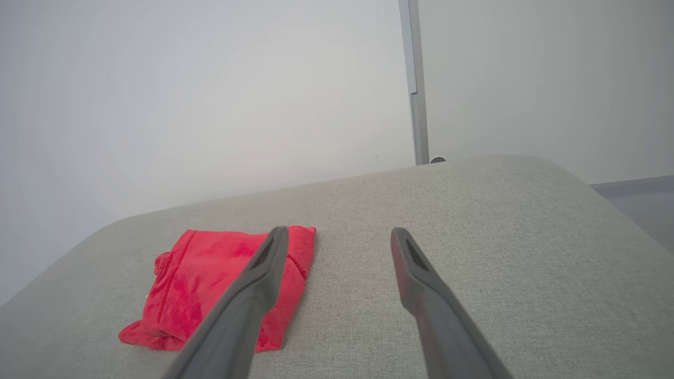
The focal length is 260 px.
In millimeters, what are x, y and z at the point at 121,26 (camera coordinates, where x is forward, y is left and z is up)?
(577, 500, 386)

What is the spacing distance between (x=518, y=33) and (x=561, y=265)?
52.4 cm

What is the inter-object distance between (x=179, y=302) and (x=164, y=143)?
0.629 meters

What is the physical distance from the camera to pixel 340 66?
0.594 m

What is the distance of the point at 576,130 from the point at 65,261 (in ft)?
4.004

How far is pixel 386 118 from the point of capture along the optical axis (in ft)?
2.120

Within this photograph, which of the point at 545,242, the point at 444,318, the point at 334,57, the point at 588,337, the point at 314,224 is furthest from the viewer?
the point at 334,57

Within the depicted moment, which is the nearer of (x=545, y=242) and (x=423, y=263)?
(x=423, y=263)

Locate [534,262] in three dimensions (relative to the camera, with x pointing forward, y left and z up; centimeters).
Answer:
(25.6, -20.1, -7.3)

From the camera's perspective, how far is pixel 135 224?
579 millimetres

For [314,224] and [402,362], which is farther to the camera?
[314,224]

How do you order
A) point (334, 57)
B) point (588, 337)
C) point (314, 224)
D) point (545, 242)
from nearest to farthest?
point (588, 337), point (545, 242), point (314, 224), point (334, 57)

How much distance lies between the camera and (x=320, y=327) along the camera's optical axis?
254mm

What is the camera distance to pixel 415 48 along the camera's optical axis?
0.563 m

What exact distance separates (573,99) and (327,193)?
2.060ft

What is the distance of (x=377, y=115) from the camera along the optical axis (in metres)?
0.644

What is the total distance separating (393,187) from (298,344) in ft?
0.872

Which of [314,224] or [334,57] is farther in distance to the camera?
[334,57]

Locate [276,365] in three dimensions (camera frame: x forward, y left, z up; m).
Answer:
(0.237, 0.054, -0.162)

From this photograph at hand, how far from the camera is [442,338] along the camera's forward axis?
6.2 centimetres

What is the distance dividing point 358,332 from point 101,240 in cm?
63.6

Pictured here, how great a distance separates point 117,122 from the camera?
2.353ft

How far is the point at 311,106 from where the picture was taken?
2.131ft
